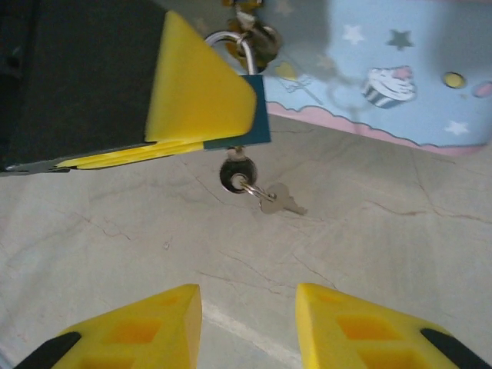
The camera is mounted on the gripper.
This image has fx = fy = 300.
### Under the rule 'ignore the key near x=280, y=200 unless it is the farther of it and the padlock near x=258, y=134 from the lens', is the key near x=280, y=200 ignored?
No

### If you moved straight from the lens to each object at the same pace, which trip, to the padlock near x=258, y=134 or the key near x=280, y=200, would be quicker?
The padlock

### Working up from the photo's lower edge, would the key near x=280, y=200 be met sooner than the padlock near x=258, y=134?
Yes

